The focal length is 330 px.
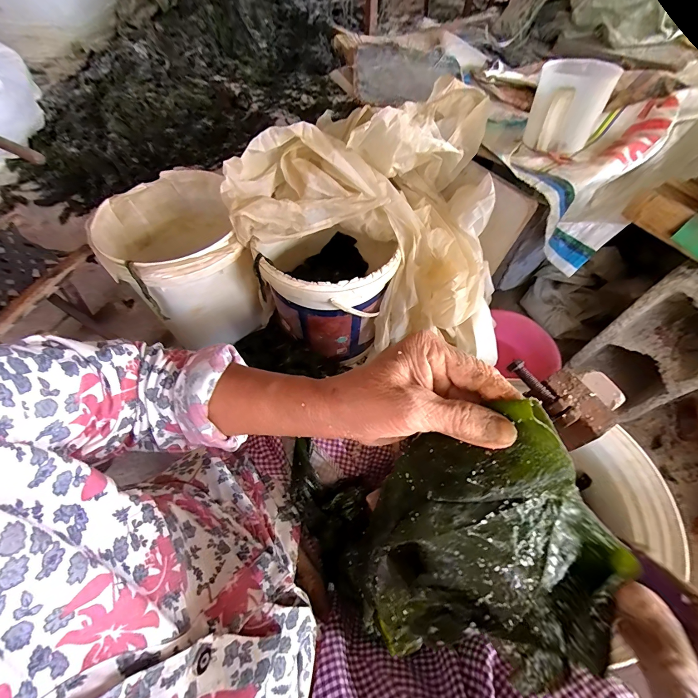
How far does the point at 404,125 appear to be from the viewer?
1.956 feet

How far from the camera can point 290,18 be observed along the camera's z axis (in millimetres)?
1741

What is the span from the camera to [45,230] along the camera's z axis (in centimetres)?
104.7

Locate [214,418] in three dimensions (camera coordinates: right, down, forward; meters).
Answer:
(-0.101, 0.052, 0.250)

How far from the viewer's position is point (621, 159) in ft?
2.16

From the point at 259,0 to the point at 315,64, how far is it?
0.47m

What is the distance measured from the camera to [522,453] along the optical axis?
0.18 m

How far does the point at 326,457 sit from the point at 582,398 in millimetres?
283

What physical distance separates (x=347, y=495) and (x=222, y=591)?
0.503 ft

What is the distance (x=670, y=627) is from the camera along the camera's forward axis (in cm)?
15.0

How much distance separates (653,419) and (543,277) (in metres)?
0.44

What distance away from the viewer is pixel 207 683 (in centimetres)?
21.0

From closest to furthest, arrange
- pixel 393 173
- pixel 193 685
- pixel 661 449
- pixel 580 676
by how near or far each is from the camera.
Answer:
pixel 193 685 → pixel 580 676 → pixel 393 173 → pixel 661 449

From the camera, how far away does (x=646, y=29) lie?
2.809 ft

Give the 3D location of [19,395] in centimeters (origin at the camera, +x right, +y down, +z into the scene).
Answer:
(-18.0, 2.5, 18.1)

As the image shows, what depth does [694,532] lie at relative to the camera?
27.07 inches

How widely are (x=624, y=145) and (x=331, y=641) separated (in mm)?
972

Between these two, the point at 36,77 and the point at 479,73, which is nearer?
the point at 479,73

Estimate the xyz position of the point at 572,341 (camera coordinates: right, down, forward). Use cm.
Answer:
(63.4, -2.3, 94.2)

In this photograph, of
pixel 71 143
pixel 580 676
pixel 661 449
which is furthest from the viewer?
pixel 71 143

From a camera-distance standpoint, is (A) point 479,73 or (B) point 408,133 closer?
(B) point 408,133

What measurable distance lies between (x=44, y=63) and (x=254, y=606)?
6.690 feet
